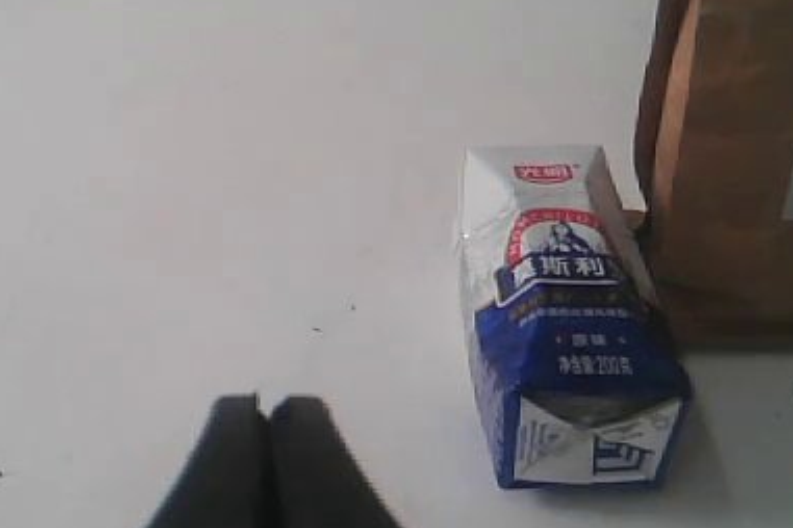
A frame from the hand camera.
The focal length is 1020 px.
How wide is the carton, for grasping purposes?
5.0 cm
The carton is how far from the camera?
26.3 cm
The length of the carton is what?
10.6 cm
